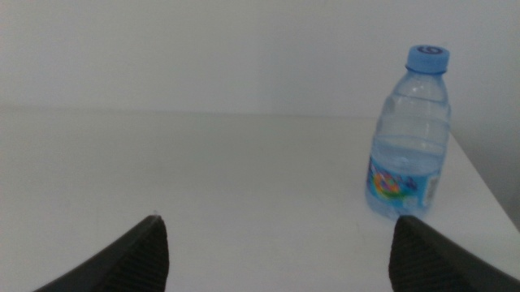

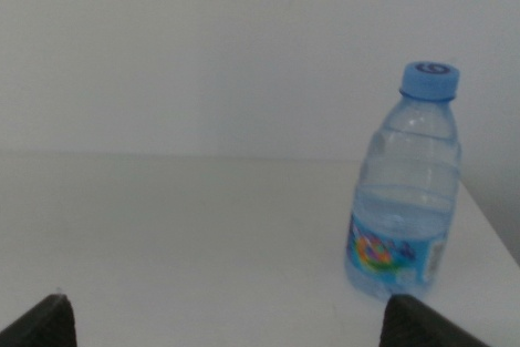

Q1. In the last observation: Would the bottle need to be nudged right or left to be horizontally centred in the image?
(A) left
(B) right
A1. A

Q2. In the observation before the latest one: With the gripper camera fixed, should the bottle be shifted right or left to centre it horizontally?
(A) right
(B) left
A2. B

